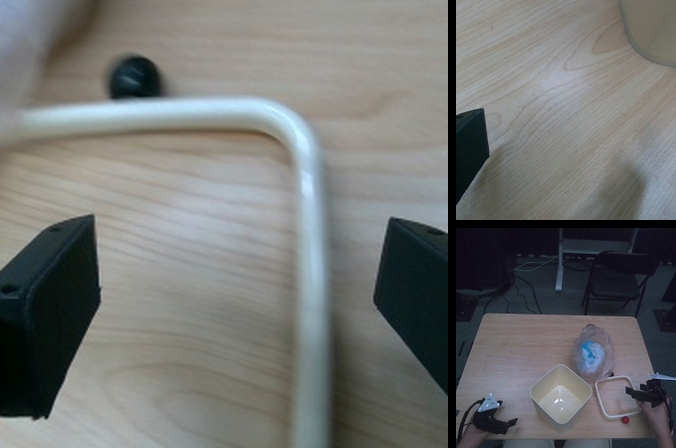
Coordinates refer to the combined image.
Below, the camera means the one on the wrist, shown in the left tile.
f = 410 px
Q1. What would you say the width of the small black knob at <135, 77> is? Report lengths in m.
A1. 0.022

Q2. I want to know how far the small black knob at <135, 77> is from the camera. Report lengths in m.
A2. 0.169

